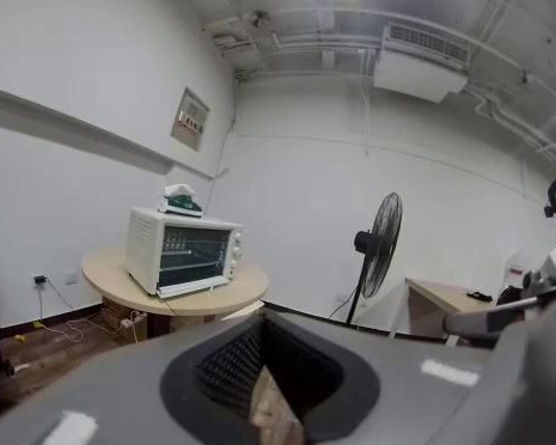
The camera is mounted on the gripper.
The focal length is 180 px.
Question: Looking at this photo, would you say the surface at column 251, row 157 is nearer to the camera than the surface at column 372, row 308? Format: JSON
Answer: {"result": false}

Question: The surface at column 372, row 308 and the surface at column 323, row 145: distance? In m, please. Format: JSON
Answer: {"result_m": 1.94}

Question: I'm trying to tell which is farther from the camera, the surface at column 240, row 176 or the surface at column 191, row 242. Format: JSON
Answer: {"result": "surface at column 240, row 176"}

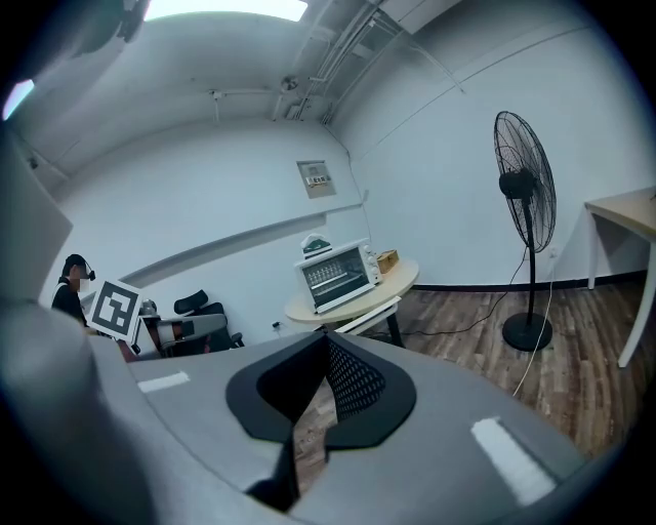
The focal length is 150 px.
Question: Looking at this photo, would you say the surface at column 270, row 330 is nearer to the camera than the surface at column 207, row 300? Format: JSON
Answer: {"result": false}

Question: The surface at column 247, row 289 and the surface at column 291, row 150: distance? In m, please. Format: JSON
Answer: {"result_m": 1.82}

Question: I'm trying to tell which is farther from the camera, the surface at column 218, row 256 or the surface at column 291, row 150. Format: JSON
Answer: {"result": "surface at column 291, row 150"}

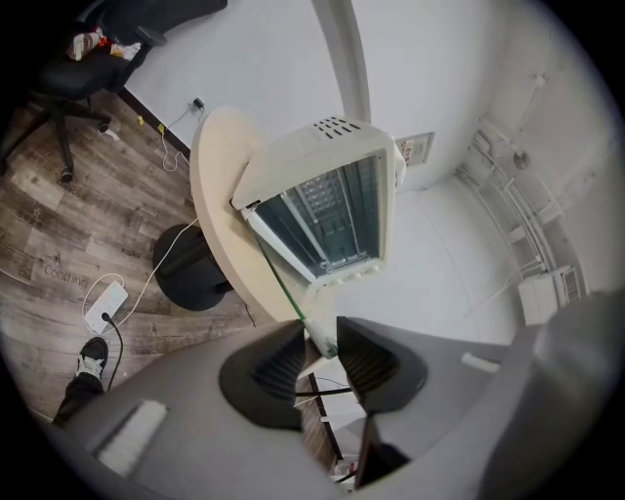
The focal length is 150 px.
Question: Looking at this photo, would you say the surface at column 229, row 318 is nearer to the camera than the surface at column 369, row 285? Format: JSON
Answer: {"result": true}

Question: The surface at column 256, row 318 and the surface at column 194, row 211: distance? In m, please. Format: JSON
Answer: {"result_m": 0.99}

Question: I'm trying to tell which is farther from the camera, the surface at column 343, row 261 or the surface at column 444, row 317. Format: JSON
Answer: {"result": "surface at column 444, row 317"}

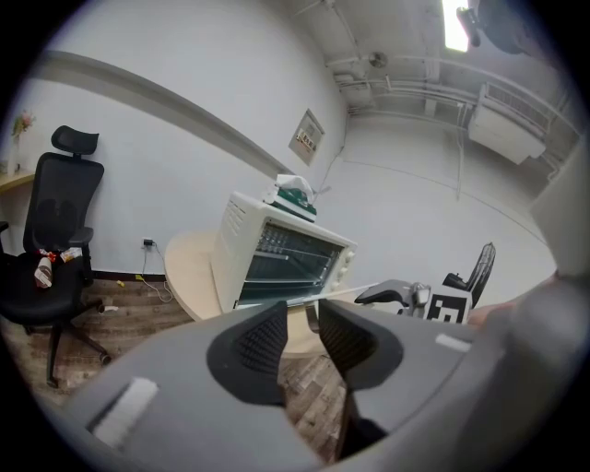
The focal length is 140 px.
Question: Looking at this photo, would you say the surface at column 254, row 210 is nearer to the camera than the surface at column 343, row 334? Format: JSON
Answer: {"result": false}

Question: The surface at column 382, row 131 and the surface at column 269, row 106: distance? In m, please. Format: JSON
Answer: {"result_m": 1.71}

Question: I'm trying to tell which is farther from the camera, the surface at column 367, row 259 or the surface at column 269, row 106. Format: JSON
Answer: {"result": "surface at column 367, row 259"}

